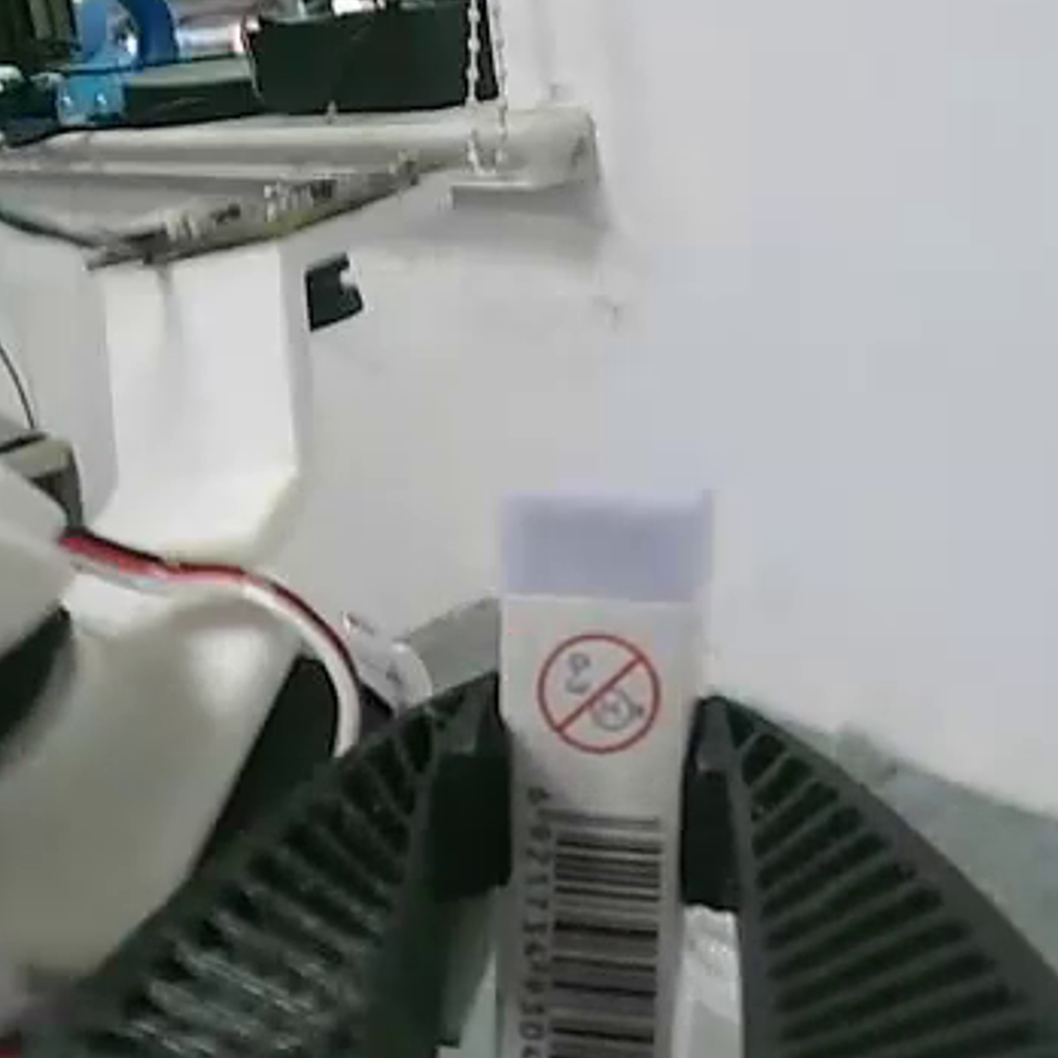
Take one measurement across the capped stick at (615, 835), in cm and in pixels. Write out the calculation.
Actual span ~ 1.5 cm
Endpoints: (512, 829), (679, 840)
Apparent span = sqrt((679 - 512)**2 + (840 - 829)**2) = 167 px
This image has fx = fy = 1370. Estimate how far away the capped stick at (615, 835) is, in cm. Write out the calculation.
Distance from the camera = focal length * actual span / apparent span = 1370 * 1.5 / 167 = 12.3 cm
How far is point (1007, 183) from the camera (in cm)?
46.7
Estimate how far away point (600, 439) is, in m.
0.650
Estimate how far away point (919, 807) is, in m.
0.541
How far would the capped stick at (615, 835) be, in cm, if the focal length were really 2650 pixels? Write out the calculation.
Distance from the camera = focal length * actual span / apparent span = 2650 * 1.5 / 167 = 23.8 cm
